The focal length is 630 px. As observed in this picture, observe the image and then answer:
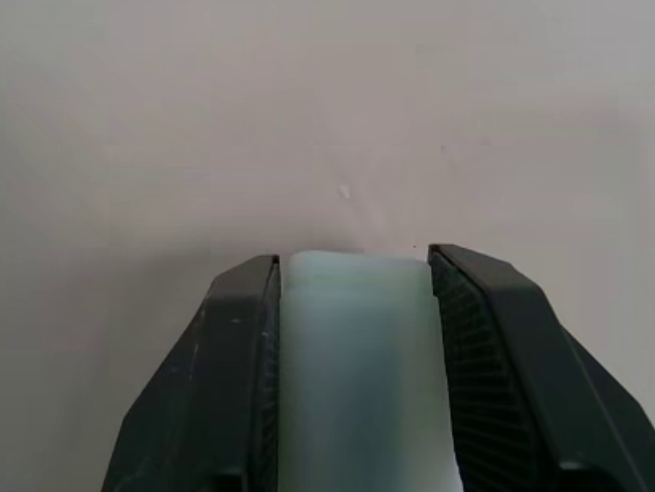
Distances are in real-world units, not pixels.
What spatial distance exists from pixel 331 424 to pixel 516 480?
26 millimetres

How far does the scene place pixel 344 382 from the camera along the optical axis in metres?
0.084

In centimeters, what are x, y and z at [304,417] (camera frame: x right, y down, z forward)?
(-0.3, 2.2, 8.3)

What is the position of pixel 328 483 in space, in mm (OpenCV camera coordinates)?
(0, 30, 80)

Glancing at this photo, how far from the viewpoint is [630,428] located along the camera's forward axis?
62 millimetres

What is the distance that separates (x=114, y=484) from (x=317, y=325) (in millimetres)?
36

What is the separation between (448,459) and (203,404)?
0.121 ft

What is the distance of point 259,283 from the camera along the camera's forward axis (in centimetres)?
7.9

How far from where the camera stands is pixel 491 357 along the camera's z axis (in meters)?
0.070

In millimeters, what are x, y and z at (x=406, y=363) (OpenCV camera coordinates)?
(11, 16, 86)

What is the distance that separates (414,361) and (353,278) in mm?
14

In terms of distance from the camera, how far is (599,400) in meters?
0.064

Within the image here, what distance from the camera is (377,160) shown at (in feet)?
0.456

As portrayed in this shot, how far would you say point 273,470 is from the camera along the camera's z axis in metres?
0.074

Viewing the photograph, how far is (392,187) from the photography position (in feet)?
0.449

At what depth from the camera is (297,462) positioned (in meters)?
0.081
